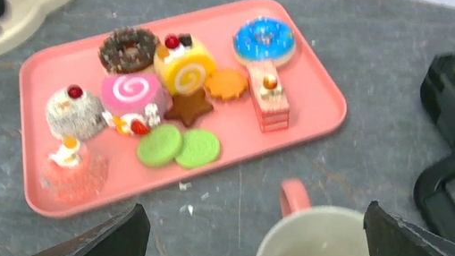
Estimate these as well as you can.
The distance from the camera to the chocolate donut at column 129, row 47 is 417 millimeters.
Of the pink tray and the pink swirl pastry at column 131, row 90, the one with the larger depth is the pink tray.
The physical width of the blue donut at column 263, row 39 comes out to 64 millimeters.
